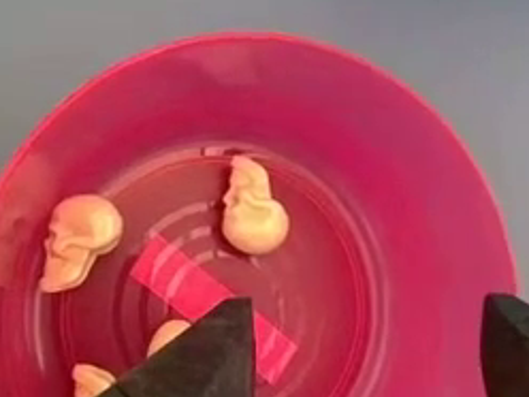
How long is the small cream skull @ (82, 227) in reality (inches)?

About 0.8 inches

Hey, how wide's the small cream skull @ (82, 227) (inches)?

About 0.5 inches

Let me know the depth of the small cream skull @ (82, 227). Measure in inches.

About 6.2 inches

